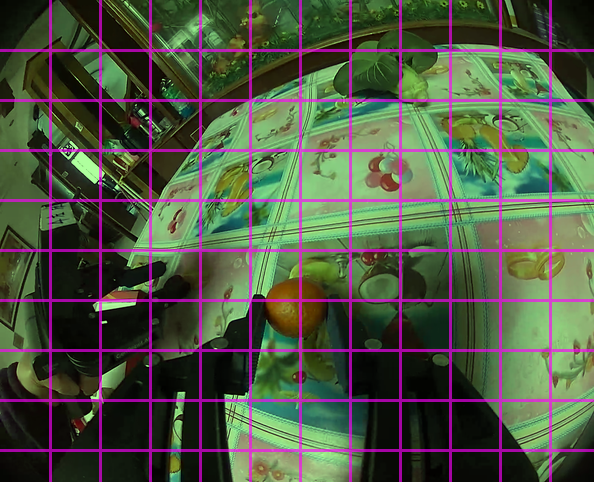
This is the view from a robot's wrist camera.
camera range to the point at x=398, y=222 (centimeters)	14.5
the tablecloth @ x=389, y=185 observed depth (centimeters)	16.4
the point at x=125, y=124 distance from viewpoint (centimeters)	140.3
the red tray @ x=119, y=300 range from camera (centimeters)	24.3
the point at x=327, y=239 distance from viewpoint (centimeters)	16.6
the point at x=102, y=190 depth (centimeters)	261.0
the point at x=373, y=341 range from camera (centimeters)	8.0
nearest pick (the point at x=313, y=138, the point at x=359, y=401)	point at x=359, y=401
